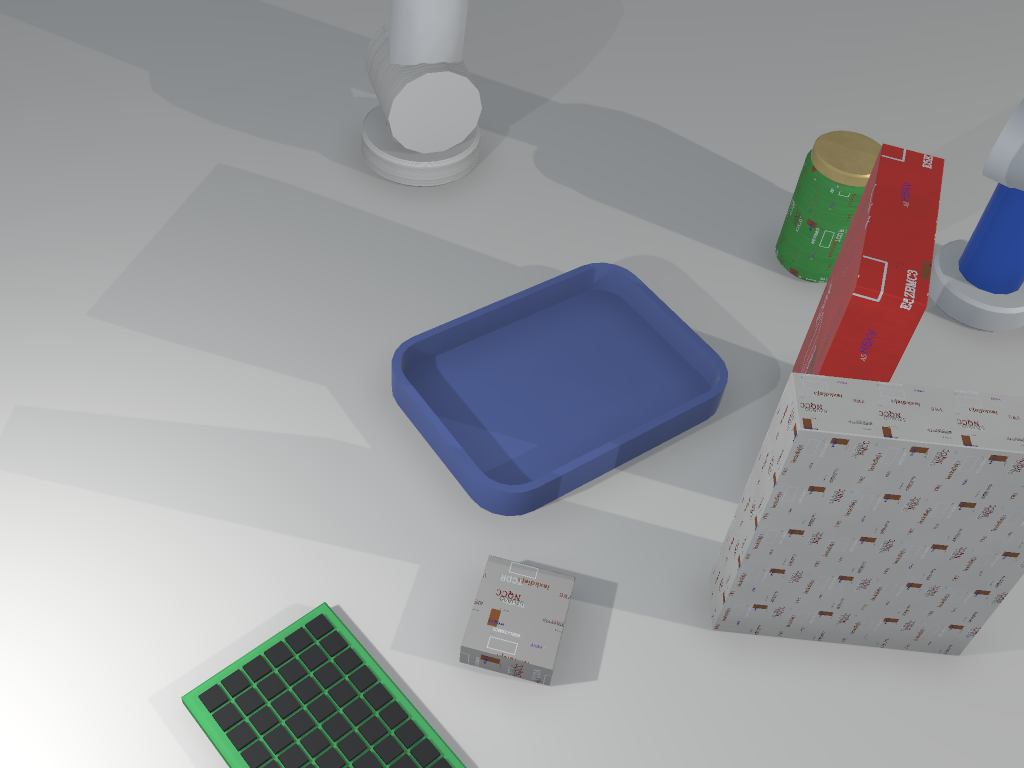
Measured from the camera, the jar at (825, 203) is 1137 millimeters away.
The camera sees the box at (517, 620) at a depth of 878 millimeters.
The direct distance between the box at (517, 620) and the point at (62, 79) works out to 917 millimeters.
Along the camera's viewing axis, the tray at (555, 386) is 1080 millimeters out.
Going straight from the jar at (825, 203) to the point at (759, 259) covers 118 millimeters.
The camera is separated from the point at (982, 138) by 1431 millimeters.
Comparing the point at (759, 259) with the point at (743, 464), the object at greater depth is the point at (759, 259).
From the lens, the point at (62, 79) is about 1353 millimeters away.
